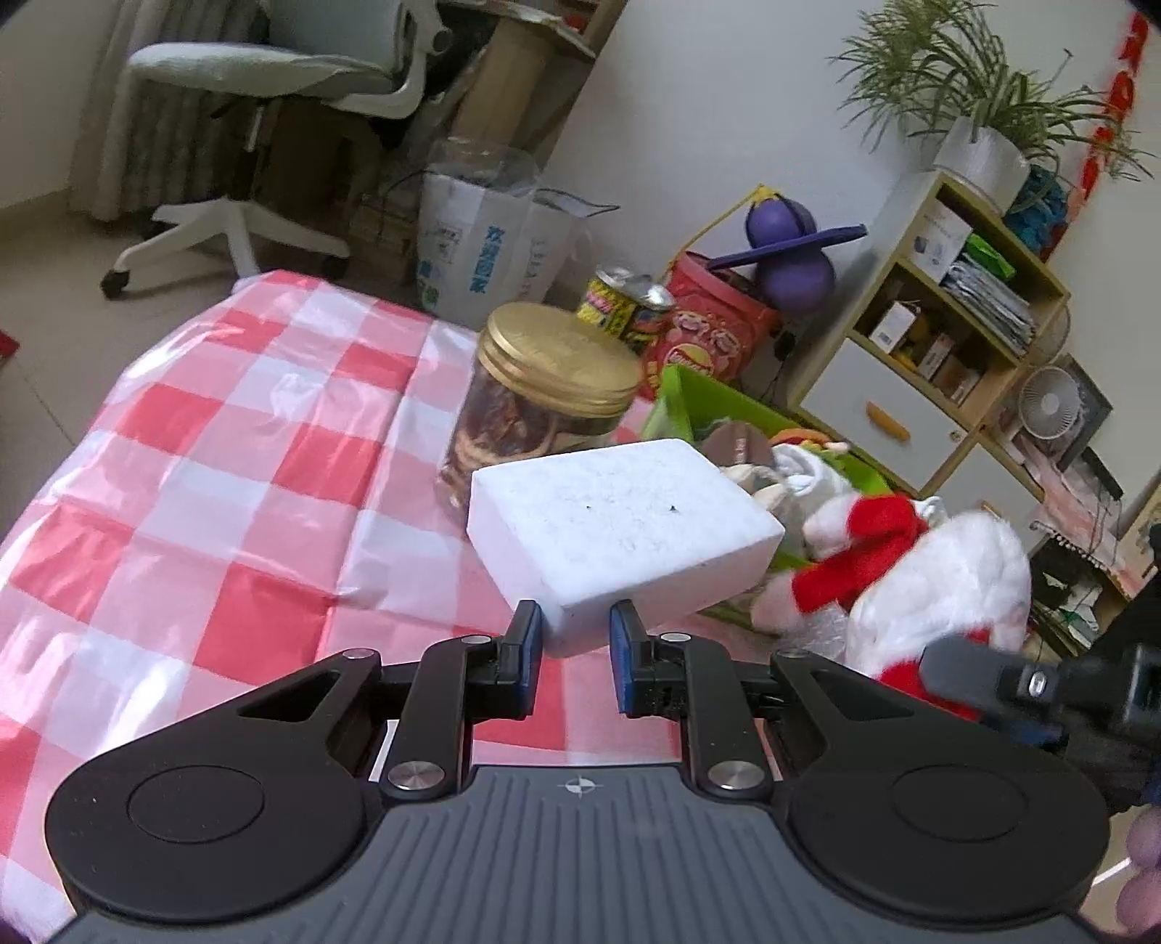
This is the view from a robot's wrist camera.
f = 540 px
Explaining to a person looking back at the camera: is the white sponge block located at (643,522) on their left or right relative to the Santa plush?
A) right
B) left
A
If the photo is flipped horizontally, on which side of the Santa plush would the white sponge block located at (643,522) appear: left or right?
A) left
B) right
B
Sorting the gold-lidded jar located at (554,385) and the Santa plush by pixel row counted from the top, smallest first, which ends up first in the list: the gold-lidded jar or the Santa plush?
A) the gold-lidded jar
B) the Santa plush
A
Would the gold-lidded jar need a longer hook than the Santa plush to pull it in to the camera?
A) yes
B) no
A
